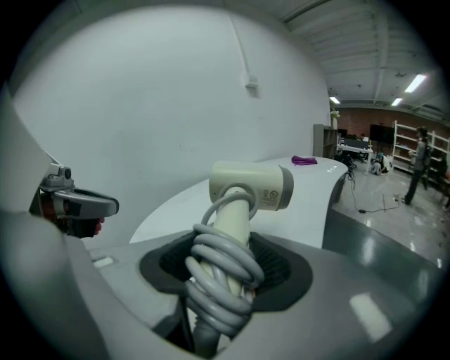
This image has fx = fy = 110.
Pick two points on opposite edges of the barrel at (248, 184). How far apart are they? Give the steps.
Real size: about 10.8 cm
Edges: (208, 180), (293, 189)
Size in the image = sqrt((293 - 208)^2 + (189 - 180)^2) = 85 px
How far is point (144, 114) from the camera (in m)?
0.403
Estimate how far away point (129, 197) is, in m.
0.468
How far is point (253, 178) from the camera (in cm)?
12.2
